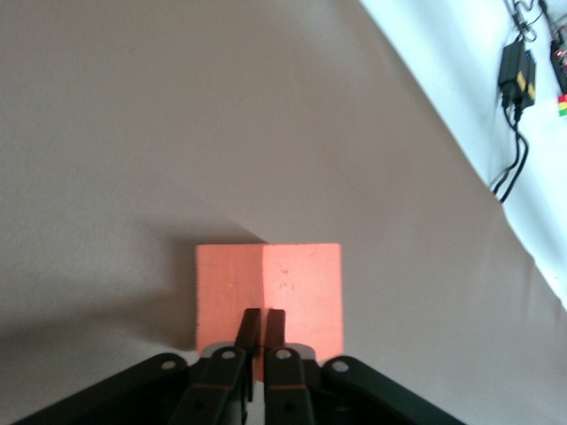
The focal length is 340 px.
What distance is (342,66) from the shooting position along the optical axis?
0.986 feet

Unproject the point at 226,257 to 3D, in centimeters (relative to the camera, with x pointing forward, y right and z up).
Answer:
(17.4, -3.0, -2.1)

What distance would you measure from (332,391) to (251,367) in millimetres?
36

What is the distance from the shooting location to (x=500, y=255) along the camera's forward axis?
1.646 ft

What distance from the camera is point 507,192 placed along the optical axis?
0.528m

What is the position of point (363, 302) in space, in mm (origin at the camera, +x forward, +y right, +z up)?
(290, 65, -73)

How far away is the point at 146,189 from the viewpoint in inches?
7.20

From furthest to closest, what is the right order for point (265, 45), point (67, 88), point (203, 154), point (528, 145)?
1. point (528, 145)
2. point (265, 45)
3. point (203, 154)
4. point (67, 88)

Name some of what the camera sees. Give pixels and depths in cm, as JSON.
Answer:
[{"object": "orange block", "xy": [267, 288], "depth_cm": 16.0}]

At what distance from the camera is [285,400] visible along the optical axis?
8.9 centimetres

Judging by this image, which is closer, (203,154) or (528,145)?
(203,154)

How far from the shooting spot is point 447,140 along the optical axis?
422mm

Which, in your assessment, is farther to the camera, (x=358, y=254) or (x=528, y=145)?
(x=528, y=145)

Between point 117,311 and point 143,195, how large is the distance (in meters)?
0.060

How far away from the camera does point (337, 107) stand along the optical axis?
11.46 inches

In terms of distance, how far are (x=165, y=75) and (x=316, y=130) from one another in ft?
0.399

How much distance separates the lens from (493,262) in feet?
1.580

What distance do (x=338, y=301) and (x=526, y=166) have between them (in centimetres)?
56.0
